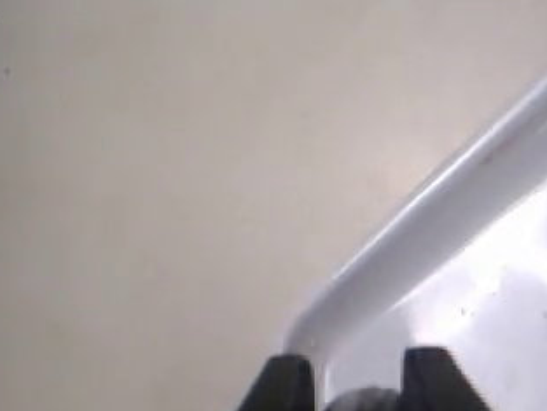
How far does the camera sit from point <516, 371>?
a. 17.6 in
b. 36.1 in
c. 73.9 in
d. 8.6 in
d
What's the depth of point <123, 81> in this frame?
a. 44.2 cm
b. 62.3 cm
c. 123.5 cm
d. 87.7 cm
a
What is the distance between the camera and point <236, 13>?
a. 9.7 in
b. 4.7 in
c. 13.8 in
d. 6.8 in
c
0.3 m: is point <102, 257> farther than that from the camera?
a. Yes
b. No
a
